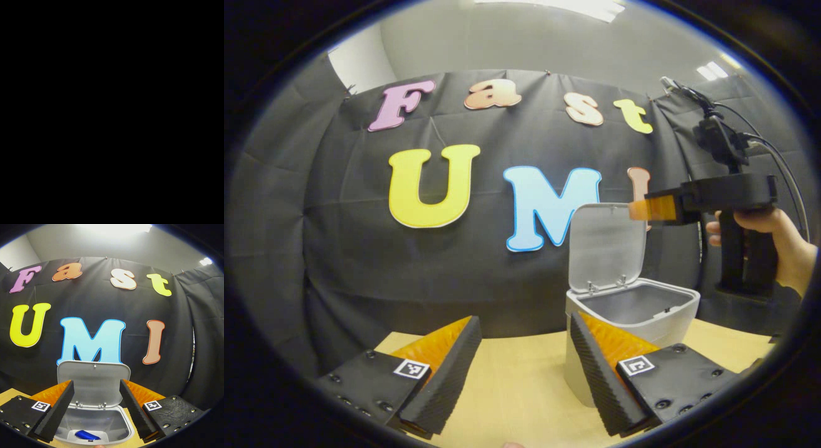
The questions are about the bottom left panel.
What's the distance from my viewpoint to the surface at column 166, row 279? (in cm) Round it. 63 cm
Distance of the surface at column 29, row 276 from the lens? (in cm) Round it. 42 cm
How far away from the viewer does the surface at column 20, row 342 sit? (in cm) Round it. 39 cm
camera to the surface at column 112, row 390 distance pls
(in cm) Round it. 25 cm
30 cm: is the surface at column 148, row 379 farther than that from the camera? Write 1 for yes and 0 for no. 1
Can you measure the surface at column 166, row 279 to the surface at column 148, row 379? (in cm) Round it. 90 cm
